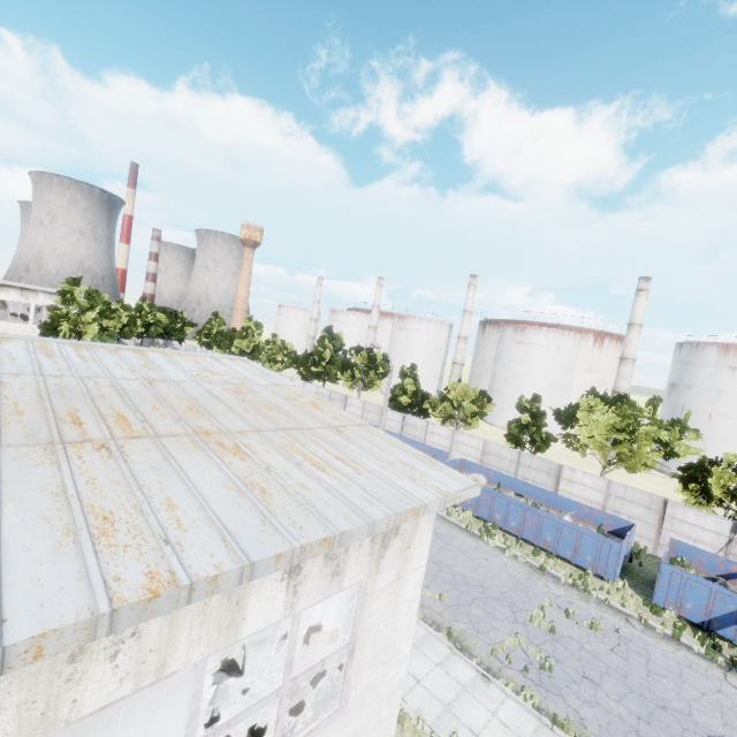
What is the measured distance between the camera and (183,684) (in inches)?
319

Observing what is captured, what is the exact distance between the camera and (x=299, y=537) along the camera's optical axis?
3.62m

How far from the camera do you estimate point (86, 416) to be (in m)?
5.05

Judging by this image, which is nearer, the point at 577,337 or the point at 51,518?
the point at 51,518

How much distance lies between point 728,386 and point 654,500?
3098cm

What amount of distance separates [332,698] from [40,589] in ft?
22.7

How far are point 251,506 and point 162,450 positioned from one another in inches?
61.8

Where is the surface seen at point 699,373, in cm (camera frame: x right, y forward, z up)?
(4046, 4503, -63)

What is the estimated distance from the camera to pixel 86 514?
321 centimetres

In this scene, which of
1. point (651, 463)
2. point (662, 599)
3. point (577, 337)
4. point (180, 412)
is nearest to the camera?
point (180, 412)

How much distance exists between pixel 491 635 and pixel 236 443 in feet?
46.4

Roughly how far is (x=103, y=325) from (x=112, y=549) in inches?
2969

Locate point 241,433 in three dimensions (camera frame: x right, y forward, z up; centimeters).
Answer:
(-199, 577, -102)

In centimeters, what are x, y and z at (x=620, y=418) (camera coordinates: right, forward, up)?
(1860, 2723, -370)

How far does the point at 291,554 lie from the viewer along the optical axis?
11.3 ft

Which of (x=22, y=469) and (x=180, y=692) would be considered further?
(x=180, y=692)

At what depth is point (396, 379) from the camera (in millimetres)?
76625

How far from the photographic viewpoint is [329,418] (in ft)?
25.2

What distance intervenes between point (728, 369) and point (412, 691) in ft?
171

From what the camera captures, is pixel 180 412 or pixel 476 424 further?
pixel 476 424

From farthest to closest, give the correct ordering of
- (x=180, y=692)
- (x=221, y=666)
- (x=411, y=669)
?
(x=411, y=669) → (x=221, y=666) → (x=180, y=692)

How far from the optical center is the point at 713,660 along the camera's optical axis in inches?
579

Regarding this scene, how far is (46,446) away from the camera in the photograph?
161 inches
